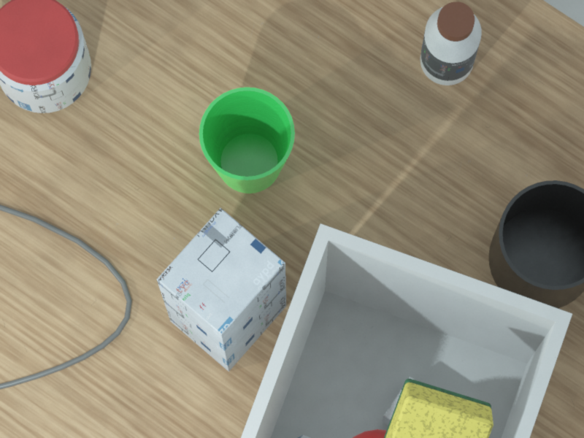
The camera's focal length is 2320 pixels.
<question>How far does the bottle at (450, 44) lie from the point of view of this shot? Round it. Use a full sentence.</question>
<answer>The bottle at (450, 44) lies at roughly 1.9 m from the camera.</answer>
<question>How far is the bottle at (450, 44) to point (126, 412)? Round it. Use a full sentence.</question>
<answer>The estimated distance from point (126, 412) to the bottle at (450, 44) is 0.4 m.</answer>
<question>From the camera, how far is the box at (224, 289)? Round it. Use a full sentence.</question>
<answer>The box at (224, 289) sits 1.8 m from the camera.</answer>
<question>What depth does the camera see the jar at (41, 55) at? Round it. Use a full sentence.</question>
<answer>The camera sees the jar at (41, 55) at a depth of 1.9 m.</answer>
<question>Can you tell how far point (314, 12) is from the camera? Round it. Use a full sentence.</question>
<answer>The depth of point (314, 12) is 2.0 m.</answer>
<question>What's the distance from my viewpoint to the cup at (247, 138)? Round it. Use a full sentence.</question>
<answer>The cup at (247, 138) appears at a camera distance of 2.0 m.</answer>
